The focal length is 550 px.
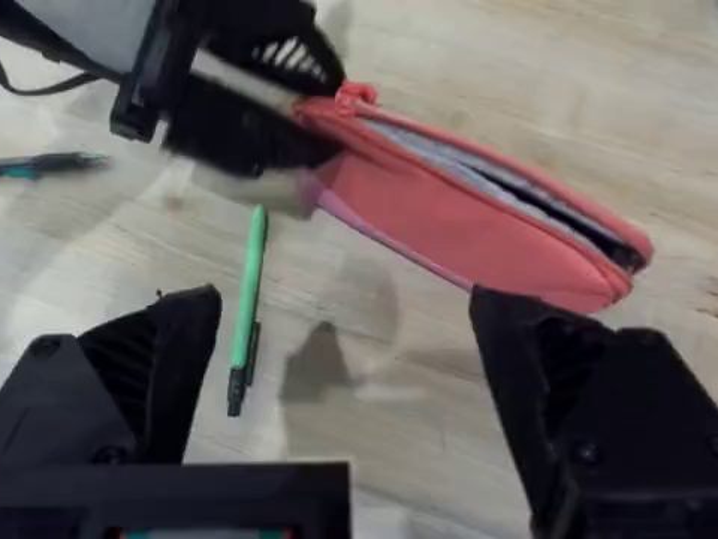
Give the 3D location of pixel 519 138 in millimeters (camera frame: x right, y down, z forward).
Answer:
(115, -94, 396)

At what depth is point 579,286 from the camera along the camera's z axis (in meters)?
0.31

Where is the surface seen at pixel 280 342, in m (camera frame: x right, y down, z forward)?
(-0.054, 0.050, 0.377)

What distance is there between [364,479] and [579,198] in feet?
0.72

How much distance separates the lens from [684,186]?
386 mm

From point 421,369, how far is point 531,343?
8.84 inches

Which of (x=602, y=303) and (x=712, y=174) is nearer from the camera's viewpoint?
(x=602, y=303)

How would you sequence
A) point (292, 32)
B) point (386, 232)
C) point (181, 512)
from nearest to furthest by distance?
point (181, 512)
point (292, 32)
point (386, 232)

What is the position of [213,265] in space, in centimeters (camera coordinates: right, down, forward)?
(-10.4, -0.3, 38.7)

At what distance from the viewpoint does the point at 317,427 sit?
1.203 feet

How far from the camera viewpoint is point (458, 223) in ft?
1.04

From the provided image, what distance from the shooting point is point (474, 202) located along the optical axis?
0.30 meters

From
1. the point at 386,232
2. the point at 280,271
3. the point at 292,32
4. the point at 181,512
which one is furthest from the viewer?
the point at 280,271

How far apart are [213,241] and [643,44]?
34.6 centimetres

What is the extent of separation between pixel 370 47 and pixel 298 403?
0.874ft

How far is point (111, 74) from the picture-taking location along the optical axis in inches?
9.88

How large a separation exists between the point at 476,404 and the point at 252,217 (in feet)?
0.66

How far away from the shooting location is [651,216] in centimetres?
38.3

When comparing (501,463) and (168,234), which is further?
(168,234)

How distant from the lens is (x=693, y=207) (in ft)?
1.26

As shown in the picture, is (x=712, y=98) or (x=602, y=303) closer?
(x=602, y=303)

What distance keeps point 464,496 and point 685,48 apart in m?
0.35

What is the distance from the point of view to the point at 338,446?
364mm
